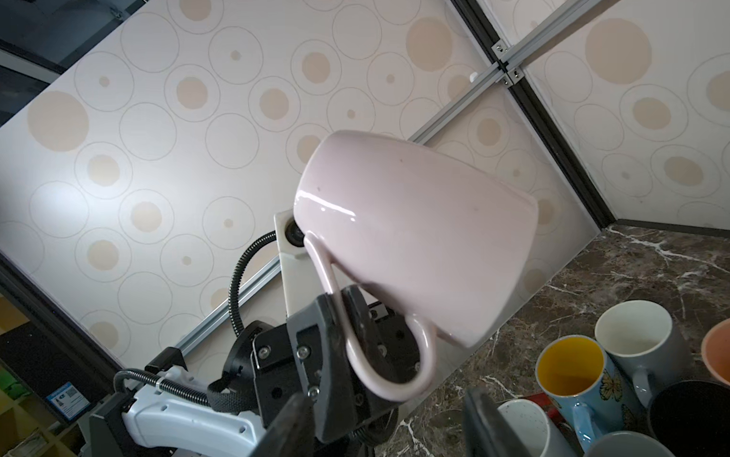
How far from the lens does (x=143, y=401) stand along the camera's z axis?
32.1 centimetres

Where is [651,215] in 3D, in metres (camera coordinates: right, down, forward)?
(0.594, -0.025, 0.614)

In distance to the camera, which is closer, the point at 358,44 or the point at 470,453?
the point at 470,453

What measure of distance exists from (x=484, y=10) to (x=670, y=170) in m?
0.459

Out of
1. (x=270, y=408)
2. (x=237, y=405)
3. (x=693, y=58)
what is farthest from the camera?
(x=693, y=58)

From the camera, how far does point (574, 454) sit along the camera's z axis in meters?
0.363

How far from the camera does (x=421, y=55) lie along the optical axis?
0.687 metres

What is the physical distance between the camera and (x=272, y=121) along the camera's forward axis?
0.678 meters

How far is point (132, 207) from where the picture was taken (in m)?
0.674

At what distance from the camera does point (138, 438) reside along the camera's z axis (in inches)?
12.32

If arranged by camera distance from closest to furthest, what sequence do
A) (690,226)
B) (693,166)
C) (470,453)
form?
1. (470,453)
2. (693,166)
3. (690,226)

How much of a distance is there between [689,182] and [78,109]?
1116mm

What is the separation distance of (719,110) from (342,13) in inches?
25.78

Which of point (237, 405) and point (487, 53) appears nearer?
point (237, 405)

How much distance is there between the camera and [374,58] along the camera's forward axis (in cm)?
68.1

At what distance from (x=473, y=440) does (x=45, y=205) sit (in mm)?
871

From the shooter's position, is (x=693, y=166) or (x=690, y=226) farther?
(x=690, y=226)

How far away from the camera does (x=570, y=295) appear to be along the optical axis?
61.2cm

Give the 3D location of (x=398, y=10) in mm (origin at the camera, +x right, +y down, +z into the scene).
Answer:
(75, -438, 675)

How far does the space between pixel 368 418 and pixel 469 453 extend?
0.096m

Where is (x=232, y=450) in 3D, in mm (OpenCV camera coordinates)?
(-112, 177, 284)

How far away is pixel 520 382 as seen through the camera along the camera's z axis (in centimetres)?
54.6

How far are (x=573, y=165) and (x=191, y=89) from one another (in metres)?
0.837
